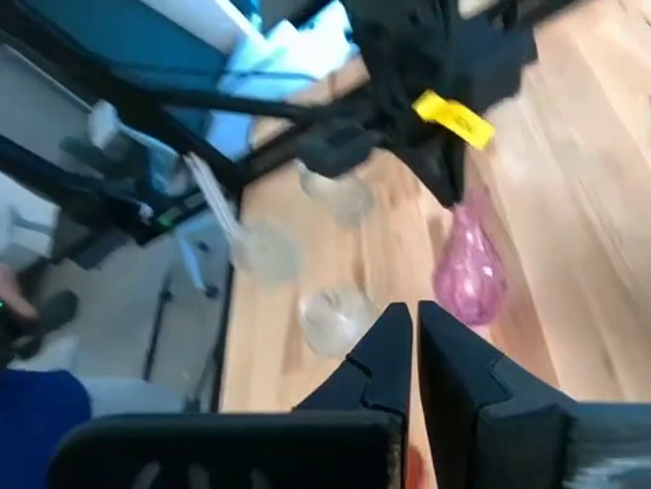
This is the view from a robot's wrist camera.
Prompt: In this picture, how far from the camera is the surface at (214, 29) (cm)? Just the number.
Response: 343.9

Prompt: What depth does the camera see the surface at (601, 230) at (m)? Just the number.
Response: 0.372

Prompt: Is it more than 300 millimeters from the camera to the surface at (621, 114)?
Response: yes

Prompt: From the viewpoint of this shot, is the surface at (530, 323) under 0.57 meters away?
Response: yes

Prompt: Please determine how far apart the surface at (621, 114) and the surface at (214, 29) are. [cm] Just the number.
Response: 357.0

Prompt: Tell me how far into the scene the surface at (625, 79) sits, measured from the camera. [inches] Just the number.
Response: 16.6

